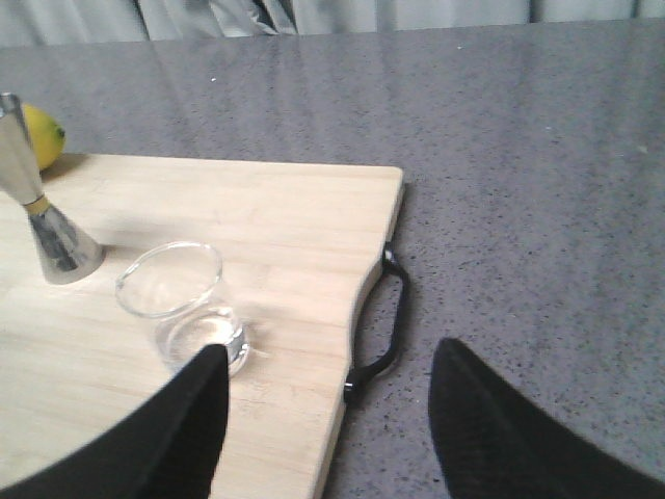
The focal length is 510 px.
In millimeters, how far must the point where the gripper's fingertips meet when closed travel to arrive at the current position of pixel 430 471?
142

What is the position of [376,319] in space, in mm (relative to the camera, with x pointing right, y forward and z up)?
(24, 300, -48)

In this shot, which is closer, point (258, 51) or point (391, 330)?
point (391, 330)

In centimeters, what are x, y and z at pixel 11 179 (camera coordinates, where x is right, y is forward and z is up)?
(-18.5, 29.2, 3.4)

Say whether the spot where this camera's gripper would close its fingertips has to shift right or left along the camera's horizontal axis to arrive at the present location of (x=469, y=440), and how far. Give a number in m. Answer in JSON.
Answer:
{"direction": "right", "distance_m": 0.024}

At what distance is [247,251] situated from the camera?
336mm

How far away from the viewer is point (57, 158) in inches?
18.34

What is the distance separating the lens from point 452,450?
4.06 inches

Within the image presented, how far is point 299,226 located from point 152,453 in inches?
10.98

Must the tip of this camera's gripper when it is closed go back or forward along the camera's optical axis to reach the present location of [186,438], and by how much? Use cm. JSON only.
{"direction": "back", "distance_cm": 3.2}

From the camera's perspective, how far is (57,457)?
24.2 cm

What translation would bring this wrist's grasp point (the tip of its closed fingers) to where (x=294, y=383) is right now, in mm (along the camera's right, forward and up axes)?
(-21, 136, -40)

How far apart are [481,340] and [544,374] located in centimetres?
3.5

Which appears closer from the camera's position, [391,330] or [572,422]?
[572,422]

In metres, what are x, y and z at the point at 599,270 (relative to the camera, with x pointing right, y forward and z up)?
(0.157, 0.306, -0.019)

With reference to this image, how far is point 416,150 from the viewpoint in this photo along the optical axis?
435 mm

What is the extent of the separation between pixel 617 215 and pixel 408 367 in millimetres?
183

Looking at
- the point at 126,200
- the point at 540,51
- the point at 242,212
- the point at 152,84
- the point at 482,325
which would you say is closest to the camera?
the point at 482,325

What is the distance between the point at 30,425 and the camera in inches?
10.11

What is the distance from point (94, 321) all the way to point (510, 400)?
11.05 inches

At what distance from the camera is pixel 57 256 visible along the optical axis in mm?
329

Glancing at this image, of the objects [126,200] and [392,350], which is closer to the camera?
[392,350]

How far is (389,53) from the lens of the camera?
598 millimetres

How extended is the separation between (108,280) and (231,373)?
12.6cm

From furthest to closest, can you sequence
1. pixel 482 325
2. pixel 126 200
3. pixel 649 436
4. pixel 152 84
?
pixel 152 84 > pixel 126 200 > pixel 482 325 > pixel 649 436

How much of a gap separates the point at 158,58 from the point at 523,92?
1.541 ft

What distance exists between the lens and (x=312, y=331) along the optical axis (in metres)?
0.276
